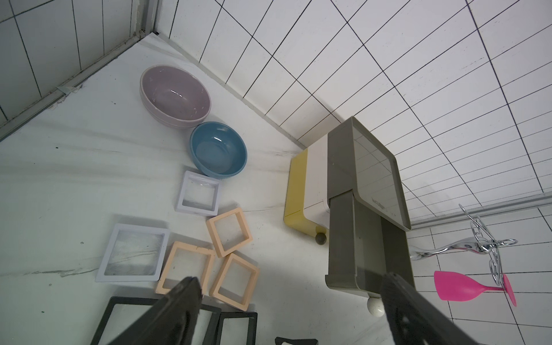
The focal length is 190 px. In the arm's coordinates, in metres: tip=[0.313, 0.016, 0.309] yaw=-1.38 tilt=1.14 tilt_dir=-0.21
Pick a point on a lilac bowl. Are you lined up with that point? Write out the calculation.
Lilac bowl: at (175, 97)
Spot straight below the gripper: (158, 290)
Error right in the picture: about -0.066 m, ignoring height (the point only appears right of the landing spot because of the viewpoint)
Error up in the picture: about 0.329 m
Picture right, in the arm's axes = (cos(yaw), sin(yaw)) = (cos(-1.38), sin(-1.38)) = (0.190, -0.982)
Picture up, in the arm's axes = (-sin(yaw), cos(yaw)) = (0.982, 0.190)
Move = error right * picture right + error up * picture up = -0.066 * (0.190, -0.982) + 0.329 * (0.982, 0.190) = (0.311, 0.127) m
Goal = tip + move = (0.313, 0.016) + (0.311, 0.127) = (0.624, 0.143) m
Length of the move = sqrt(0.311^2 + 0.127^2) = 0.336 m
Lined up (within 0.02 m)? 0.336 >= 0.02, so no
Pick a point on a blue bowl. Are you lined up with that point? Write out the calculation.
Blue bowl: at (217, 146)
Spot straight below the gripper: (158, 290)
Error right in the picture: about 0.040 m
Error up in the picture: about 0.262 m
Picture right, in the arm's axes = (cos(yaw), sin(yaw)) = (cos(-1.38), sin(-1.38)) = (0.190, -0.982)
Picture up, in the arm's axes = (-sin(yaw), cos(yaw)) = (0.982, 0.190)
Move = error right * picture right + error up * picture up = 0.040 * (0.190, -0.982) + 0.262 * (0.982, 0.190) = (0.265, 0.011) m
Goal = tip + move = (0.313, 0.016) + (0.265, 0.011) = (0.578, 0.027) m
Length of the move = sqrt(0.265^2 + 0.011^2) = 0.265 m
Lined up (within 0.02 m)? 0.265 >= 0.02, so no
